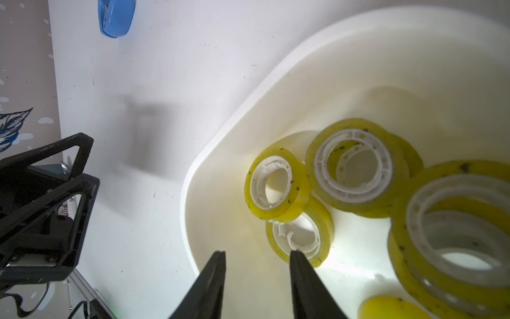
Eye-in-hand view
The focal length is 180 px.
what's the in-plane offset to the roll at pixel (365, 198) from the tool tip's line
Answer:
Right 56mm / up 29mm.
What's the vertical misalignment between the gripper heading and the tape at pixel (284, 210), seen in the wrist cam?
Answer:
Up 10mm.
gripper to the tape at pixel (284, 210): go left or go right?
Answer:
Right.
Project the fingertip-to-roll at pixel (365, 198) vector onto the approach axis: how long is it?
Answer:
11mm.
Depth to the tape at pixel (284, 210), please.
Answer:
112mm.
